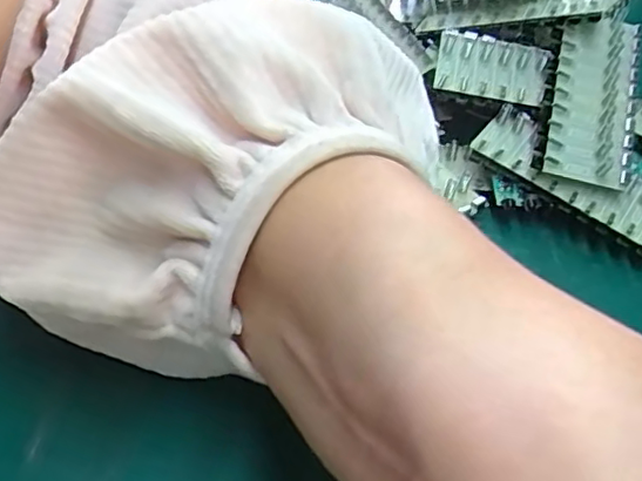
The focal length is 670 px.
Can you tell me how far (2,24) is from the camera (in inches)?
8.15

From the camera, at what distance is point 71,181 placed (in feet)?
0.568

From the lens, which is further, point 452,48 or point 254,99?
point 452,48

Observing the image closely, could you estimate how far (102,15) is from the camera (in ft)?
0.697

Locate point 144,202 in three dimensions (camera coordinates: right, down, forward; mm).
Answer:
(-43, -9, 163)

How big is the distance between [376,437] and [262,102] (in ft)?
0.262

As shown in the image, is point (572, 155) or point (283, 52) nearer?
point (283, 52)

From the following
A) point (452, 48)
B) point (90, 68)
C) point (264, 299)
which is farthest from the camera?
point (452, 48)

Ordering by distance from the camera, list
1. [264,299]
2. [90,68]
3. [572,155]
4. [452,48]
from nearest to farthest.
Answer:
[264,299] → [90,68] → [572,155] → [452,48]

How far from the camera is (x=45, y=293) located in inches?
6.63

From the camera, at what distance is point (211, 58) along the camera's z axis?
0.160 metres

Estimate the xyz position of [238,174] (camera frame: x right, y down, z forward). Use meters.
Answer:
(-0.018, -0.015, 0.148)

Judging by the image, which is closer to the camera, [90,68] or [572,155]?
[90,68]

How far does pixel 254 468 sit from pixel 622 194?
17.4cm

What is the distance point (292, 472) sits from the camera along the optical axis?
17.7 centimetres

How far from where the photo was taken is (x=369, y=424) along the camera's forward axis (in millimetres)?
111

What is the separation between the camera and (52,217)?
0.176 m

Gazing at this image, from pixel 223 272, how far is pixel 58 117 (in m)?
0.061

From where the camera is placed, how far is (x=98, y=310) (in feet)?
0.526

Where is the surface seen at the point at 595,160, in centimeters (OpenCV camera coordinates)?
(10.5, -3.1, 25.3)

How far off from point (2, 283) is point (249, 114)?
8.0 centimetres

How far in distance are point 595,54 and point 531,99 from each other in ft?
0.103

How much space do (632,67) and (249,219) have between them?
20.8 cm
